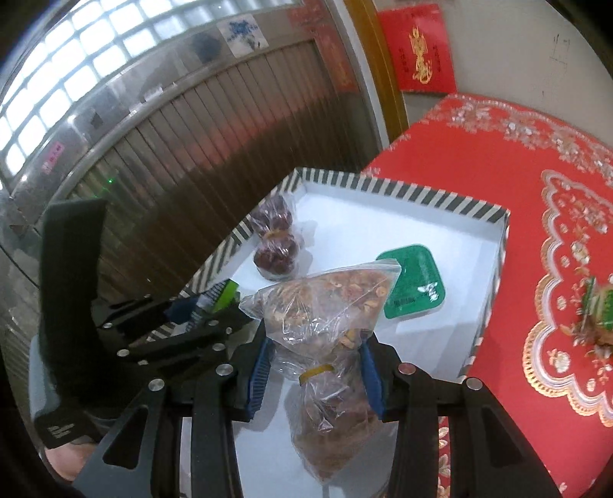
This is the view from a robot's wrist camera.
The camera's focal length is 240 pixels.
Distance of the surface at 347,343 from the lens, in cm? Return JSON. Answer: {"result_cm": 10.2}
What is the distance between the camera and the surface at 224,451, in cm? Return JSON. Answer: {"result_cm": 4.2}
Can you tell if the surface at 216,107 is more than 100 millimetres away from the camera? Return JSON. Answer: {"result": true}
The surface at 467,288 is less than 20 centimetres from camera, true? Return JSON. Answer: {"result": true}
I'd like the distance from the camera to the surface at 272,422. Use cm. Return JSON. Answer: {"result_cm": 13.5}
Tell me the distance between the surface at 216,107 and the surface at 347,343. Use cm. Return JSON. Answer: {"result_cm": 39.3}
